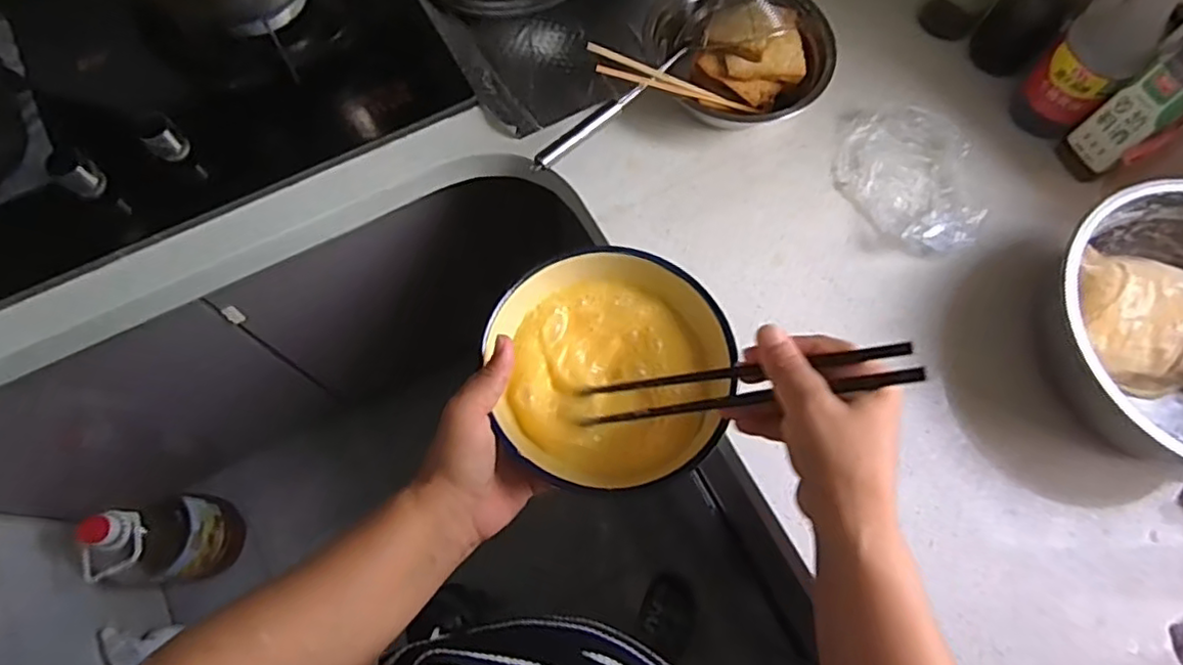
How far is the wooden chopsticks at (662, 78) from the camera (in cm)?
73.1
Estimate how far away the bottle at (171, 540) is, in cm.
124.8
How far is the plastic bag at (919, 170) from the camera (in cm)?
75.7
